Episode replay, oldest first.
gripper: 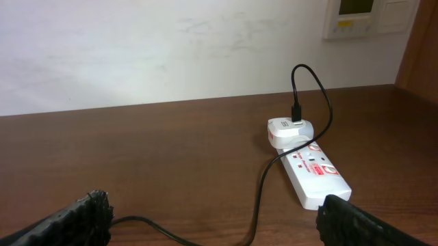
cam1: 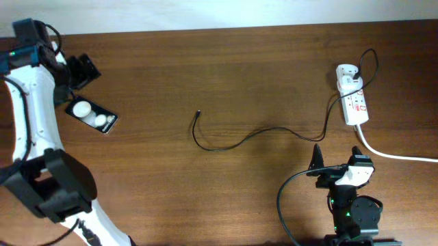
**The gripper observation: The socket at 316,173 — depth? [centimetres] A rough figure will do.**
31 cm

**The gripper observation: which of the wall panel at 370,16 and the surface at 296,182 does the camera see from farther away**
the wall panel at 370,16

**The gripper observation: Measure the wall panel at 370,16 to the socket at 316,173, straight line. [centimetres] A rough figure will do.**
47 cm

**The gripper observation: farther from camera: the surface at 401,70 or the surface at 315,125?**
the surface at 401,70

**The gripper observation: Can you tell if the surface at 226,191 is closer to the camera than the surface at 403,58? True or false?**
true

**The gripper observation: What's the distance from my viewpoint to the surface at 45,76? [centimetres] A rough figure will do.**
56 cm

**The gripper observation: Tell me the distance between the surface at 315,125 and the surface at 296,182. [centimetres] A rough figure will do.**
20 cm

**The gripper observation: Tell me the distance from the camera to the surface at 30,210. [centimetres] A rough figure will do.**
31 cm

